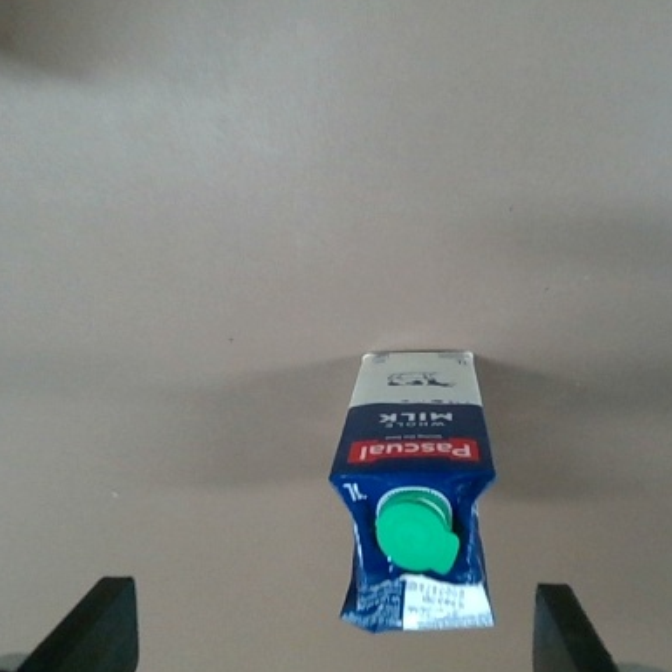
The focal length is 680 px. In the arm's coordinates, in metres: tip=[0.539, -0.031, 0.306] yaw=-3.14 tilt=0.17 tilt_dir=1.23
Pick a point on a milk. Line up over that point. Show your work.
Milk: pixel (412, 491)
Going straight down, the gripper lands at: (389, 344)
Error right in the picture ≈ 0.018 m
Error up in the picture ≈ -0.020 m
Picture right, in the arm's axes = (cos(yaw), sin(yaw)) = (cos(-3.14), sin(-3.14)) = (-1.000, -0.002)
Picture up, in the arm's axes = (-sin(yaw), cos(yaw)) = (0.002, -1.000)
Move = error right · picture right + error up · picture up = 0.018 · (-1.000, -0.002) + (-0.020) · (0.002, -1.000) = (-0.018, 0.020) m
Target = tip + move = (0.539, -0.031) + (-0.018, 0.020) = (0.521, -0.011) m
Length of the move = √((-0.018)² + 0.020²) = 0.027 m
Lined up already (within 0.02 m)? 0.027 ≥ 0.02, so no
